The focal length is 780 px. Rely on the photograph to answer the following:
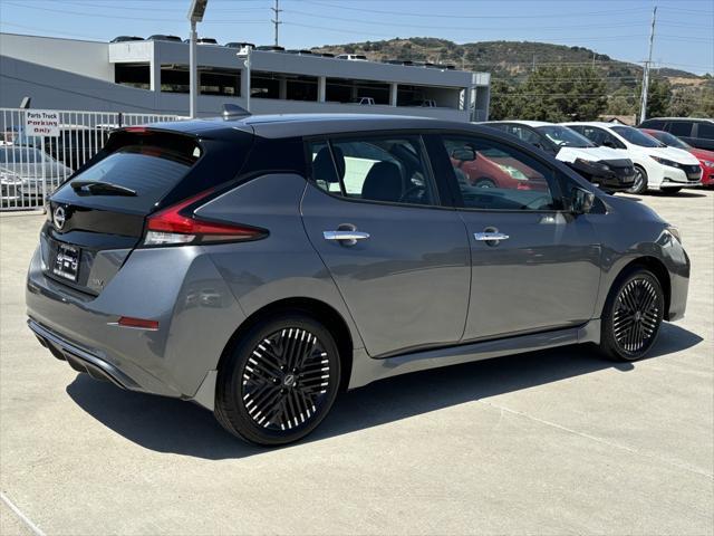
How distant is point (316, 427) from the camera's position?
429 cm

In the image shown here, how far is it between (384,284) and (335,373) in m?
0.56

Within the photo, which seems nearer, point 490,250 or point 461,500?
point 461,500

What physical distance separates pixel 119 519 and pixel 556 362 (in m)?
3.57

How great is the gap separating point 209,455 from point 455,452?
130 centimetres

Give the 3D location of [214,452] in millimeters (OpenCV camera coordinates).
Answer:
(-740, 961, 4047)

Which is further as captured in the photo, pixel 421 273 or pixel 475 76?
pixel 475 76

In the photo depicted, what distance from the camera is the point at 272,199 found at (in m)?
4.01

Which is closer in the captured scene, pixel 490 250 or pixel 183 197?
pixel 183 197

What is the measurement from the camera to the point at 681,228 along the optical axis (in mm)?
13766

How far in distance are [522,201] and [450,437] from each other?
67.1 inches

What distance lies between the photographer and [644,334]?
19.3 ft

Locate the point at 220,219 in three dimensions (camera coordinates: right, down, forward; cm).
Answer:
(-67, -24, 381)

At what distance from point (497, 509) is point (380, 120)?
7.72 ft

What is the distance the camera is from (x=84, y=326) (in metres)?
3.91

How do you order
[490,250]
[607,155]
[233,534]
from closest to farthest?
[233,534], [490,250], [607,155]

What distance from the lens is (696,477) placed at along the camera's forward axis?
4031 mm

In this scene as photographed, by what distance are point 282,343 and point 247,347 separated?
0.73 ft

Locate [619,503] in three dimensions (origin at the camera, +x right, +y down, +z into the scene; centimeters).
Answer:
(124, 111, 368)

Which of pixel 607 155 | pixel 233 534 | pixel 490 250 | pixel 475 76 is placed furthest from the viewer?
pixel 475 76

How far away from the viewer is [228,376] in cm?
385

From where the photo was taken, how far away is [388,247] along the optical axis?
4.32m

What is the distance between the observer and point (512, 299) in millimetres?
4953
